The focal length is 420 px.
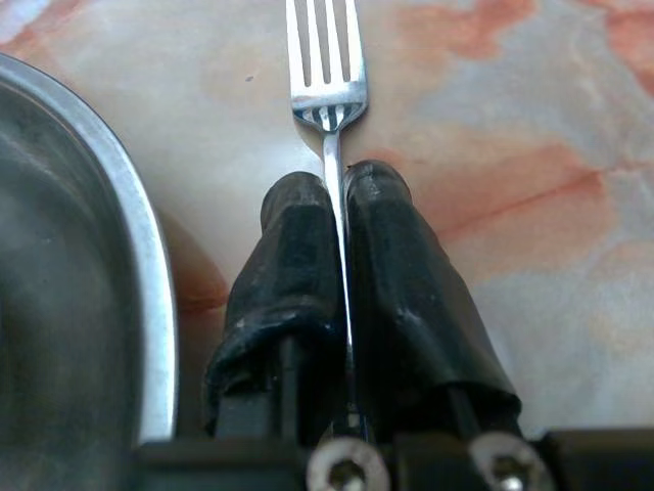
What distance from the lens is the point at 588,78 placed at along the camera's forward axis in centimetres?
12.2

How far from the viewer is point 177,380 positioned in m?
0.064

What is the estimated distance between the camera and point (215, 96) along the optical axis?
12.6 centimetres

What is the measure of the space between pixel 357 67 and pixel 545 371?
96mm

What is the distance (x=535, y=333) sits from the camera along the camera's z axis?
9.2cm

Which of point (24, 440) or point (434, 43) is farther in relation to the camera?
point (434, 43)

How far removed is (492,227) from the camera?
4.09 inches

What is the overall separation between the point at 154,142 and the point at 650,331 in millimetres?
134

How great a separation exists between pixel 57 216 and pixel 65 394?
41 millimetres

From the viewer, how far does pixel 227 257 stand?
0.331 feet

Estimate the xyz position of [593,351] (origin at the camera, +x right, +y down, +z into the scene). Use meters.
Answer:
(0.058, 0.024, 0.090)

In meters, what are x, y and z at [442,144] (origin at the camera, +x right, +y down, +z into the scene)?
(0.033, -0.027, 0.115)

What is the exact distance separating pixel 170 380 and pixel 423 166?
3.20 inches

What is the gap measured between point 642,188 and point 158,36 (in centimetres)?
15.5

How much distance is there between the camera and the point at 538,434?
0.276 feet

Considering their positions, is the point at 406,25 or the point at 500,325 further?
the point at 406,25

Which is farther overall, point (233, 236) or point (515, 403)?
point (233, 236)

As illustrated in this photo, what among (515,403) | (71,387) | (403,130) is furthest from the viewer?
(403,130)

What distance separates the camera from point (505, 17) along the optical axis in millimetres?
133

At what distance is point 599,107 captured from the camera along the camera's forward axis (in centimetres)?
11.7

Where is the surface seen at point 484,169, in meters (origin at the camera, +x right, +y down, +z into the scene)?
(0.043, -0.020, 0.111)

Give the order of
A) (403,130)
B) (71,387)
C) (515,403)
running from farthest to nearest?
(403,130) > (71,387) > (515,403)

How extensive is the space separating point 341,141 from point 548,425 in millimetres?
86
